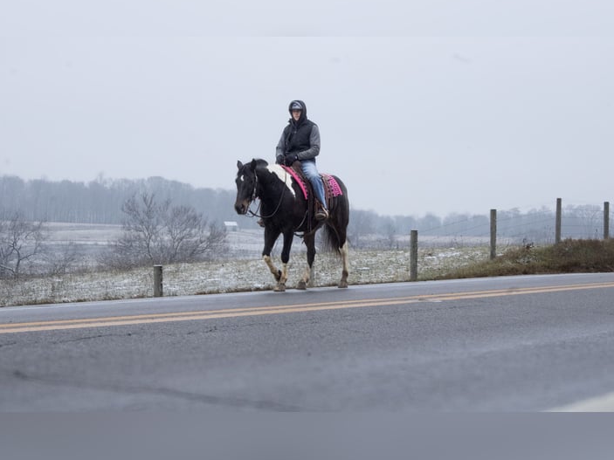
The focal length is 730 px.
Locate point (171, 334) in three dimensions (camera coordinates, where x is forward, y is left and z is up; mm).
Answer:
(5661, 1056, -817)

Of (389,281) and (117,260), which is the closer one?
(389,281)

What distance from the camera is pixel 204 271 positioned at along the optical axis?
2235 cm

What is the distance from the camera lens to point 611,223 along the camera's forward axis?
73.2 feet

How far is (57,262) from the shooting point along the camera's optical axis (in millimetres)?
23932

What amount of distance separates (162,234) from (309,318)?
93.0 feet

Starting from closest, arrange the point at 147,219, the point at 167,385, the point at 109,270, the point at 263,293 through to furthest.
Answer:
the point at 167,385, the point at 263,293, the point at 109,270, the point at 147,219

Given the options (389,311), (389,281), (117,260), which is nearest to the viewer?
(389,311)

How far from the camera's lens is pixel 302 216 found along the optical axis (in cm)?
1134

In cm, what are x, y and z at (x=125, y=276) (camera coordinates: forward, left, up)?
(2224, 557, -142)

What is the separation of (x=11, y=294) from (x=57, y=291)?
4.72ft

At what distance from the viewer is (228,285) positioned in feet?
55.5

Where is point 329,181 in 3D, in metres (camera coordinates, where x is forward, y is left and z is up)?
(12.20, -0.38, 0.82)

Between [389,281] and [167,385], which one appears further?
[389,281]

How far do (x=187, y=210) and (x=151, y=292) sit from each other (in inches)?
847

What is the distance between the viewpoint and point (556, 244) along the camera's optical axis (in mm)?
18969

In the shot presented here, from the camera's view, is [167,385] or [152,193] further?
[152,193]

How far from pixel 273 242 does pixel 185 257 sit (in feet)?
68.2

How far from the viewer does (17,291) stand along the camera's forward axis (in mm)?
15429

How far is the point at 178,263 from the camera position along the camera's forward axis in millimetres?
26346

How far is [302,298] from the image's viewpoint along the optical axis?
905cm

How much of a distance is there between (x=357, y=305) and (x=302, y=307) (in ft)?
1.99

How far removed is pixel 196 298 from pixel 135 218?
25.9 metres
